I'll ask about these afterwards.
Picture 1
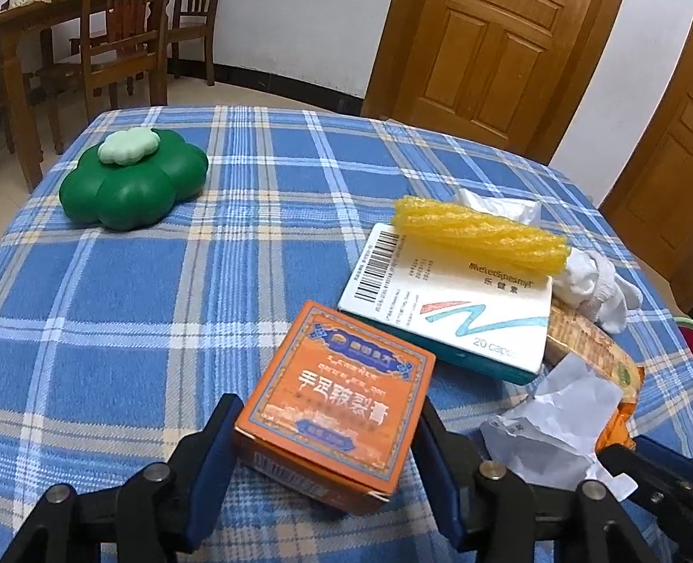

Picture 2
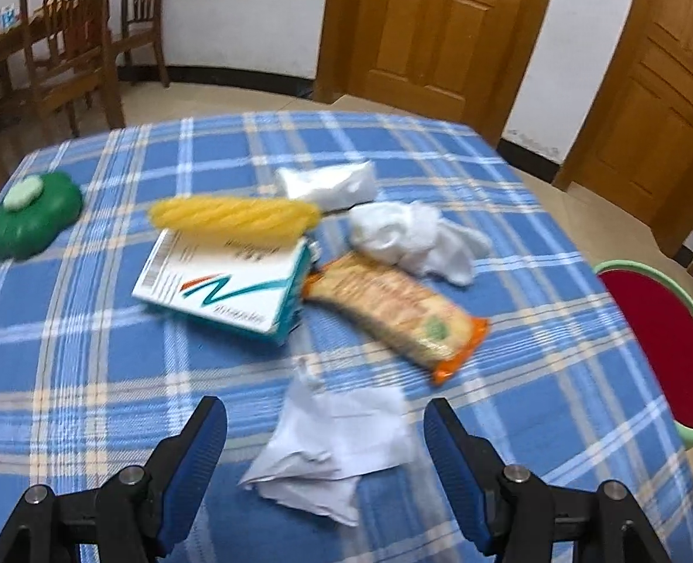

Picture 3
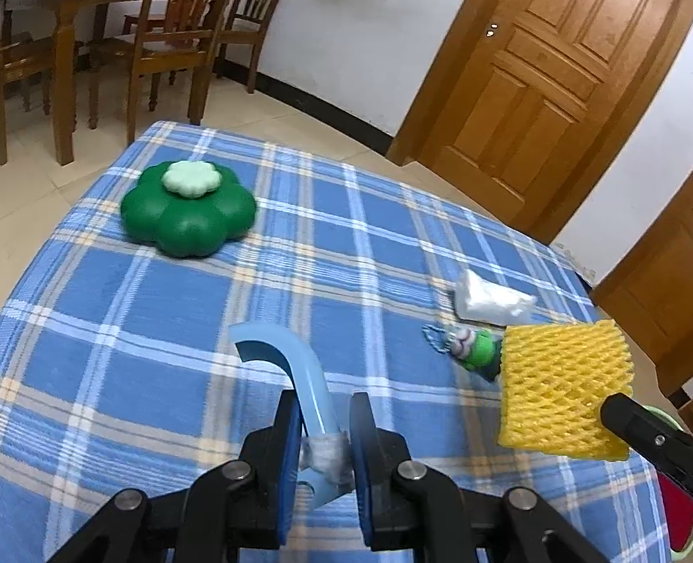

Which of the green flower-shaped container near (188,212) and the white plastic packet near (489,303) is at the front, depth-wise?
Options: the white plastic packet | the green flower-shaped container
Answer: the green flower-shaped container
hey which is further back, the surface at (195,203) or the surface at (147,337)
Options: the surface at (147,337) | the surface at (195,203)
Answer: the surface at (195,203)
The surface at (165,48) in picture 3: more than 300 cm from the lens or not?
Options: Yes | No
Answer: No
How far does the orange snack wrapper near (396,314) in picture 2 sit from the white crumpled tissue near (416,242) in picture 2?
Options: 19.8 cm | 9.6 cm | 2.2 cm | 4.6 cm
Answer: 4.6 cm
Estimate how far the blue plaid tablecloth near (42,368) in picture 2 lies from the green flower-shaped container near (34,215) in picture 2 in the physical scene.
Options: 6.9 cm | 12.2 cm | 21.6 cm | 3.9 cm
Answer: 12.2 cm
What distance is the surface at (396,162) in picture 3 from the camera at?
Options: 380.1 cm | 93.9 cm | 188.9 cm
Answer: 188.9 cm
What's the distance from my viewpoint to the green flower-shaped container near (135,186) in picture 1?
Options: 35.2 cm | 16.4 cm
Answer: 16.4 cm
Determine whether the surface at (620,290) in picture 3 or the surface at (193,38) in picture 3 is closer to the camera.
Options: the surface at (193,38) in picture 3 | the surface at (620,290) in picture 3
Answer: the surface at (193,38) in picture 3
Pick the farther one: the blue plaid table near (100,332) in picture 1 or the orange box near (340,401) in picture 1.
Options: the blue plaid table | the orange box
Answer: the blue plaid table
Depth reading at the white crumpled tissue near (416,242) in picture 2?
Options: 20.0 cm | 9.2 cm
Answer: 20.0 cm
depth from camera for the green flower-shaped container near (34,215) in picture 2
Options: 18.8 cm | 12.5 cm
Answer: 18.8 cm
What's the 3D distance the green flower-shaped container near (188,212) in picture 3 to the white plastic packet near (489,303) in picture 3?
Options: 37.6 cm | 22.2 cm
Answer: 22.2 cm
